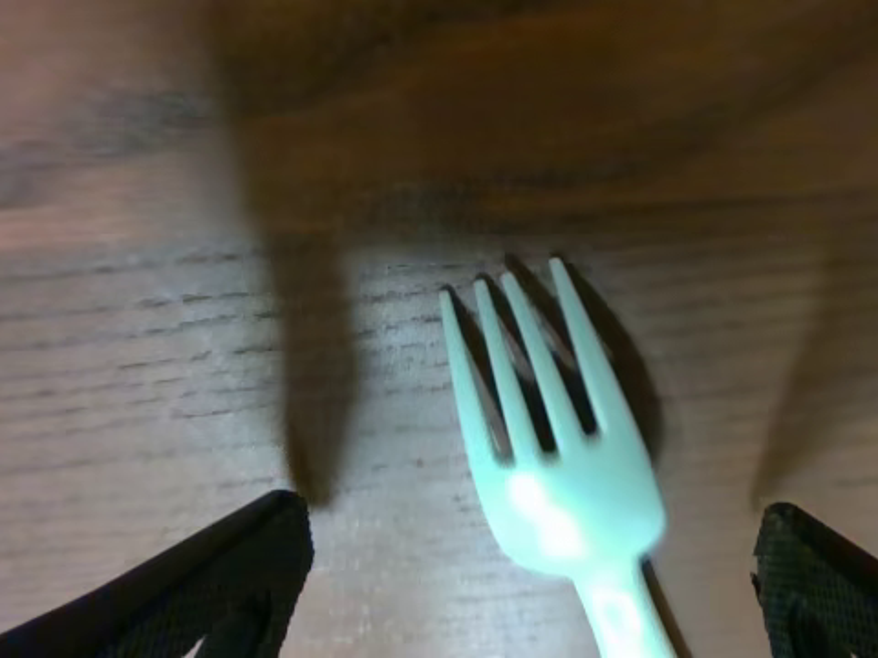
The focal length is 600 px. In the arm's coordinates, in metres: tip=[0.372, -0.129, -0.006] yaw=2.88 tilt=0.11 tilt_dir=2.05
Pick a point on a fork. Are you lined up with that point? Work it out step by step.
Fork: pixel (573, 505)
Spot straight below the gripper: (527, 543)
Error right in the image: about 0.007 m
Error up in the image: about 0.013 m
Image right, in the arm's axes = (cos(yaw), sin(yaw)) = (cos(2.88), sin(2.88)) = (-0.966, 0.259)
Image up, in the arm's axes = (-sin(yaw), cos(yaw)) = (-0.259, -0.966)
Move = error right * image right + error up * image up = 0.007 * (-0.966, 0.259) + 0.013 * (-0.259, -0.966) = (-0.010, -0.011) m
Goal = tip + move = (0.372, -0.129) + (-0.010, -0.011) = (0.362, -0.140) m
Length of the move = sqrt((-0.010)^2 + (-0.011)^2) = 0.015 m
Lined up (within 0.02 m)? 0.015 < 0.02, so yes
